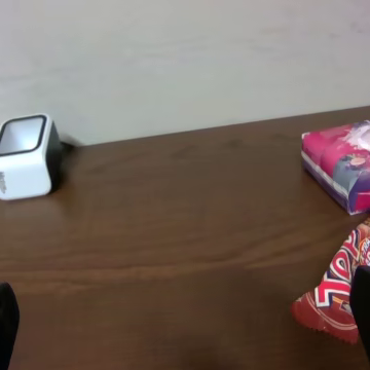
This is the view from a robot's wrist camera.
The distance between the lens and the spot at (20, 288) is thirty-three centimetres.
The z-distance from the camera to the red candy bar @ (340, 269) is twenty-seven centimetres.
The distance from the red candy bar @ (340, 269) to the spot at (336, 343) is five centimetres.
